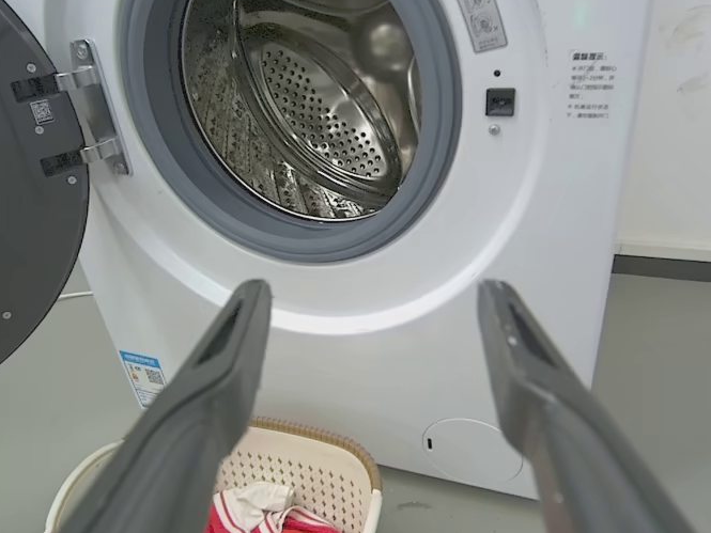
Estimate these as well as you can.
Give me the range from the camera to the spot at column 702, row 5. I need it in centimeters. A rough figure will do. Approx. 79 cm
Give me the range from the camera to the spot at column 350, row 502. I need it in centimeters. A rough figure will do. Approx. 58 cm
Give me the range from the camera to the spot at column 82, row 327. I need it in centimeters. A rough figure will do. Approx. 109 cm
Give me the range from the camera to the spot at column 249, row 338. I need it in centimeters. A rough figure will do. Approx. 10 cm
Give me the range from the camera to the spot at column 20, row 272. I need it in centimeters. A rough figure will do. Approx. 54 cm
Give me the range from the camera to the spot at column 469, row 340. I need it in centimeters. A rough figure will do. Approx. 52 cm
